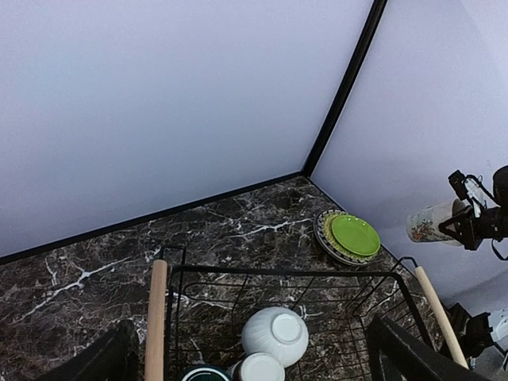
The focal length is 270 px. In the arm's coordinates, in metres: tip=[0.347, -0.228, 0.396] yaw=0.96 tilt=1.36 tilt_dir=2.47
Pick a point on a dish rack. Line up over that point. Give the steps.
Dish rack: pixel (212, 301)
Spot straight below the gripper: below the picture
Gap right in the picture ≈ 0.029 m
Gap up in the picture ≈ 0.231 m
Picture right, in the arm's axes = (cos(yaw), sin(yaw)) = (cos(0.96), sin(0.96)) = (0.574, 0.819)
Picture up, in the arm's axes = (-sin(yaw), cos(yaw)) = (-0.819, 0.574)
Move = gap right * picture right + gap up * picture up = 0.029 * (0.574, 0.819) + 0.231 * (-0.819, 0.574) = (-0.173, 0.156) m
Target = tip + move = (0.347, -0.228) + (-0.173, 0.156) = (0.174, -0.072) m
Length of the move = sqrt((-0.173)^2 + 0.156^2) = 0.233 m
Lined up to begin with (within 0.02 m)? 0.233 >= 0.02, so no
